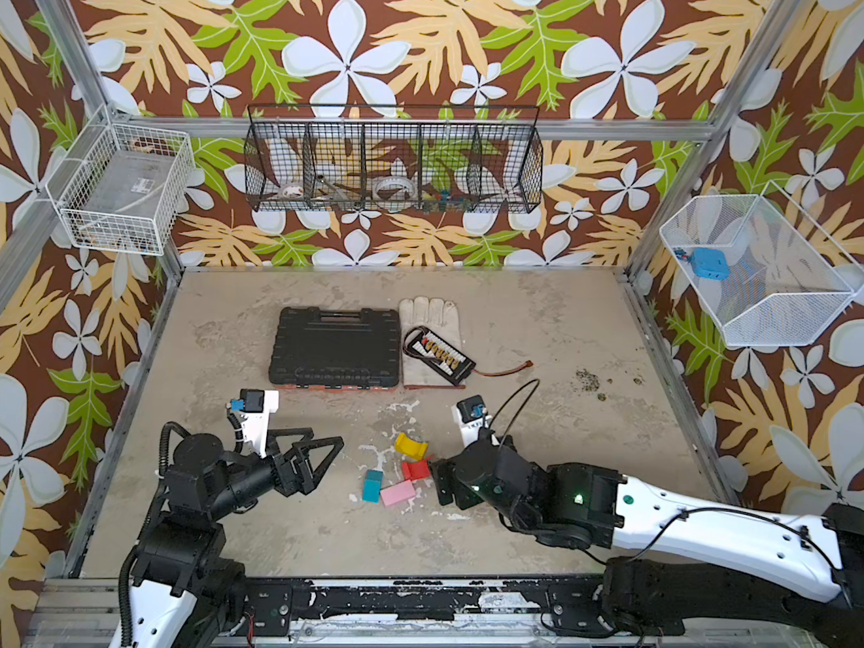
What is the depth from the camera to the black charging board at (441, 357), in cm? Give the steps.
Opposite edges: (413, 337), (469, 377)
Physical size ≈ 14.7 cm
Apparent size = √((469 − 413)² + (377 − 337)²) = 69 px
Focal length ≈ 480 px
Distance from the camera = focal length × physical size ÷ apparent size = 480 × 14.7 ÷ 69 = 102.3 cm
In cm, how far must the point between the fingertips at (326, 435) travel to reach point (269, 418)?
10.4
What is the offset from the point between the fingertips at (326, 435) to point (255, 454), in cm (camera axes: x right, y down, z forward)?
-9.0, 1.0, -6.3
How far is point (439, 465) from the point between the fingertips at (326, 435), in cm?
17.4
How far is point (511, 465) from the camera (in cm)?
53.1
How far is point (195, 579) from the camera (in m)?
0.54
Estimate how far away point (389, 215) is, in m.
1.14
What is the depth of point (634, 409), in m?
0.98
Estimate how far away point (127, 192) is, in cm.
86.5
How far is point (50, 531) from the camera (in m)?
0.79
